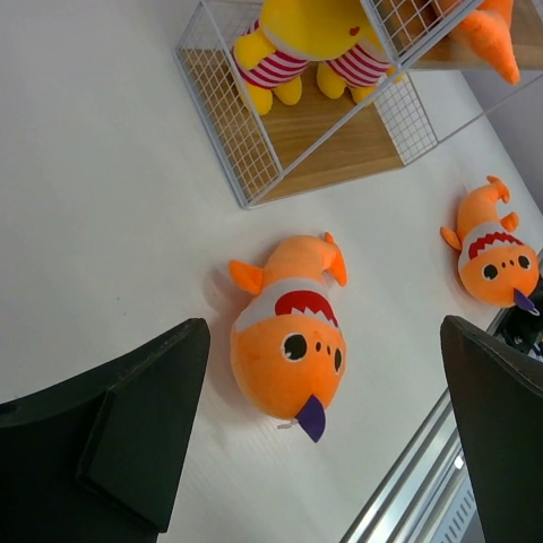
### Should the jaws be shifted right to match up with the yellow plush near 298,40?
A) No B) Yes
A

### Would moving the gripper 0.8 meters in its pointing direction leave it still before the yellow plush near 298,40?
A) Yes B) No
B

